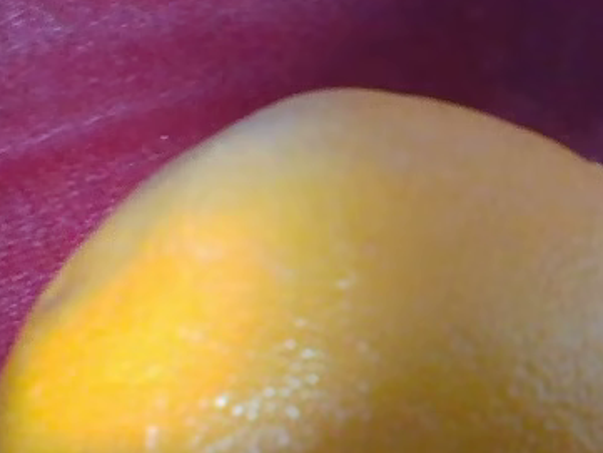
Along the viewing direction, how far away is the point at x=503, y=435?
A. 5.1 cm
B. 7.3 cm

B.

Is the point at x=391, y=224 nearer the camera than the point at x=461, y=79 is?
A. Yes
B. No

A.

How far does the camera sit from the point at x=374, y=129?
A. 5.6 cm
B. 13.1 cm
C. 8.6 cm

C.

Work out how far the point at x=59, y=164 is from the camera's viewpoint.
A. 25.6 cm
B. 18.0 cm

A.

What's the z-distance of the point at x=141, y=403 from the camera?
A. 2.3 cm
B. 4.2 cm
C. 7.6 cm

C.

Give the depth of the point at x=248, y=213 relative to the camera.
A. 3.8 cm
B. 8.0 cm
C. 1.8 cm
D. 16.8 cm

B.

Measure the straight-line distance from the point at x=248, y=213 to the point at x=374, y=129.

1.4 cm.

